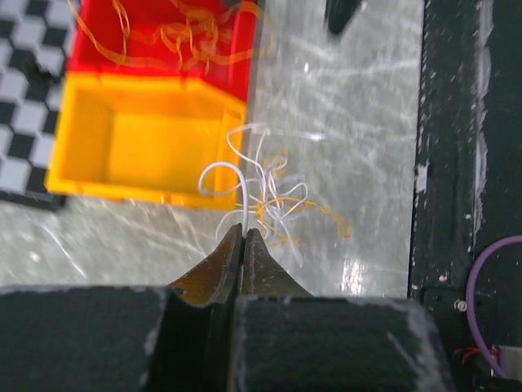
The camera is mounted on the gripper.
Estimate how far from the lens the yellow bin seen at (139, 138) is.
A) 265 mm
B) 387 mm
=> B) 387 mm
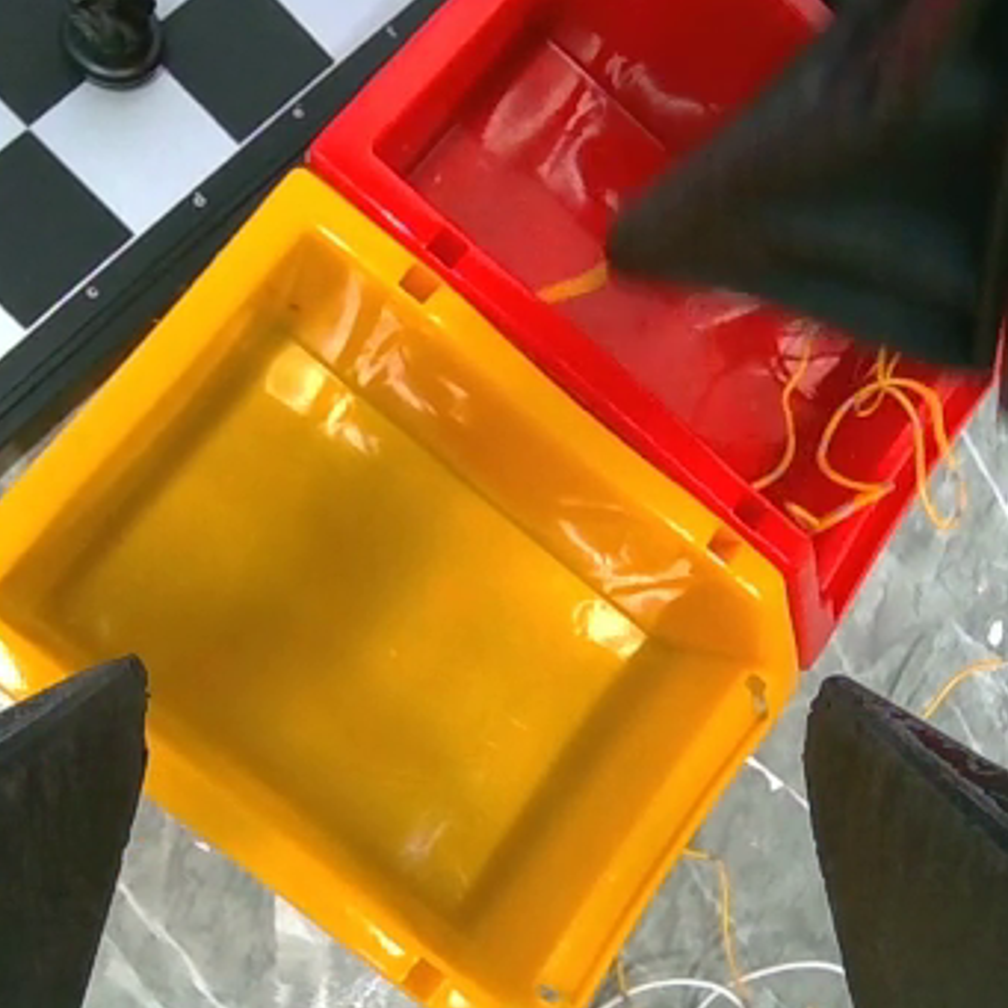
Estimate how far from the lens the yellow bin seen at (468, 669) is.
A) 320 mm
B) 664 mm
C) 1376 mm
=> A) 320 mm
